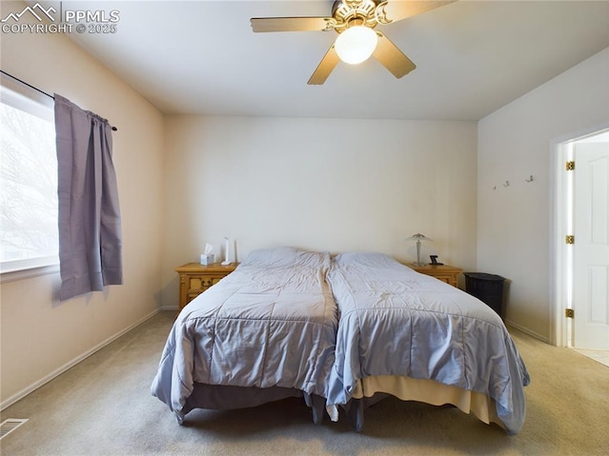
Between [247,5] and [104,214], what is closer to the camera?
[247,5]

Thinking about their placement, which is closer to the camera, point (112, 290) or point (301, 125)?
point (112, 290)

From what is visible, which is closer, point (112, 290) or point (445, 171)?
point (112, 290)

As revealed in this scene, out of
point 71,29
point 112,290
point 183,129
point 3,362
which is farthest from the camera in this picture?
point 183,129

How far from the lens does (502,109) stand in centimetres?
285

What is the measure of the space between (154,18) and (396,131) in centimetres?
281

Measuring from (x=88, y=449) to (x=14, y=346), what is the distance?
898 millimetres

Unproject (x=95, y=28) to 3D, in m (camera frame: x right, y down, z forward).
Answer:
(-1.57, -1.50, 1.76)

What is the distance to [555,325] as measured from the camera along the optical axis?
2.26 metres

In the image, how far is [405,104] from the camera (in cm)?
279

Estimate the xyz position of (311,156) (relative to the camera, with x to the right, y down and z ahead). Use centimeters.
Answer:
(9, -98, 319)

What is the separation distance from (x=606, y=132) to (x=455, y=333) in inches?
94.0

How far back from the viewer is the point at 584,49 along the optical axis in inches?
75.5

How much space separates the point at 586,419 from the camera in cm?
139

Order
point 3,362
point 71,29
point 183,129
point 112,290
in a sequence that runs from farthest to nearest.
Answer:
point 183,129 → point 112,290 → point 71,29 → point 3,362

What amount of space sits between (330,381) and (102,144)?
260 cm

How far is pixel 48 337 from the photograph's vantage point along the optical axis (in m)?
1.70

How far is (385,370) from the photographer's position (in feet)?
4.09

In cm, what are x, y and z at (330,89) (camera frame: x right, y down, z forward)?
(27, -148, 250)

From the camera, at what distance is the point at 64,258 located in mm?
1728

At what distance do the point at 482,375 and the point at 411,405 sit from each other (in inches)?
20.6

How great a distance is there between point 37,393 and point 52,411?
0.30m

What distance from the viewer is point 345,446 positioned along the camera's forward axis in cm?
121
